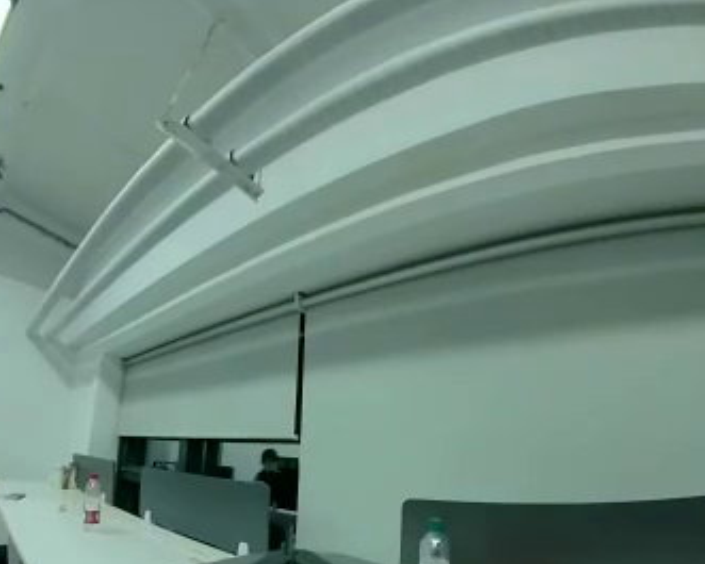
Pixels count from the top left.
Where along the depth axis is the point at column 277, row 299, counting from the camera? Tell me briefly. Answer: The point at column 277, row 299 sits 146.5 centimeters from the camera.
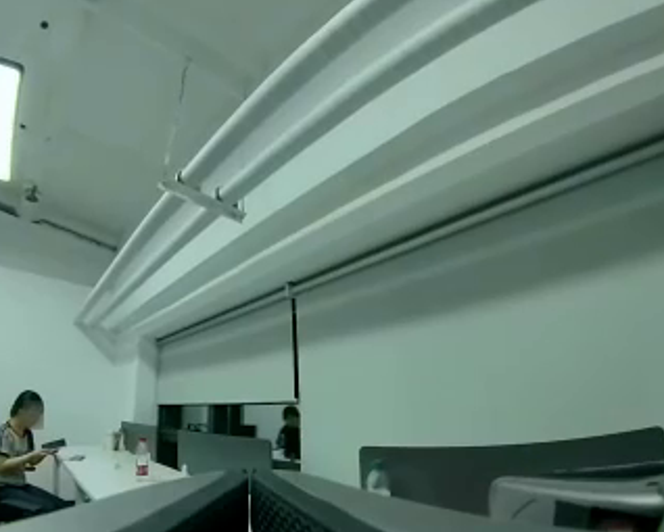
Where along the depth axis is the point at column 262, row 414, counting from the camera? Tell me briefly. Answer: The point at column 262, row 414 sits 204.6 centimeters from the camera.
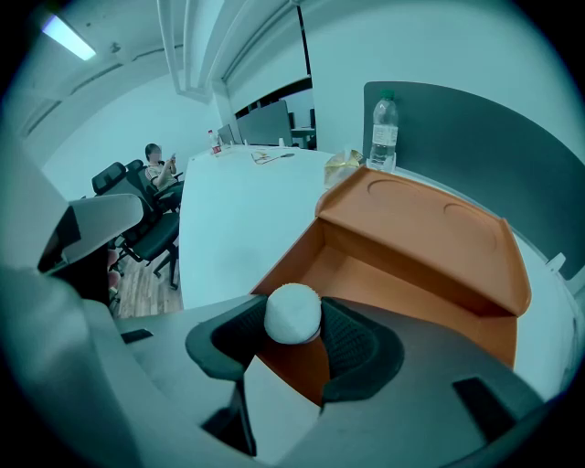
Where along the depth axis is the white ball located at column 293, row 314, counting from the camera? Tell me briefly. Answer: The white ball located at column 293, row 314 sits 8.9 centimeters from the camera.
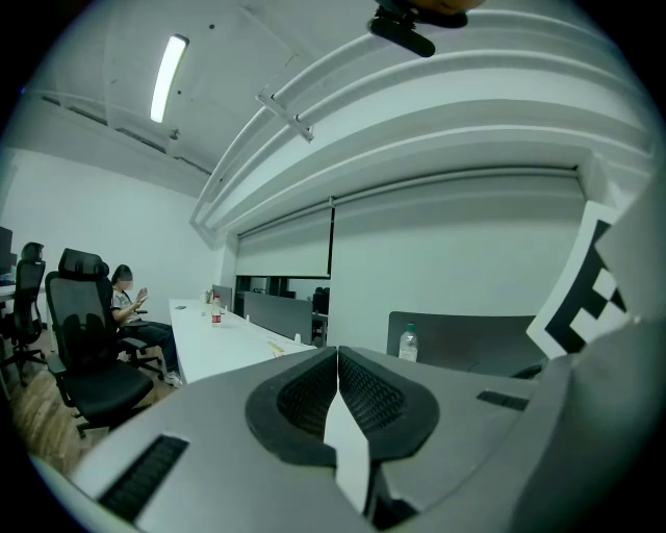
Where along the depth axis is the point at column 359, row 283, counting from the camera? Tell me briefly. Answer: The point at column 359, row 283 sits 101.0 centimeters from the camera.
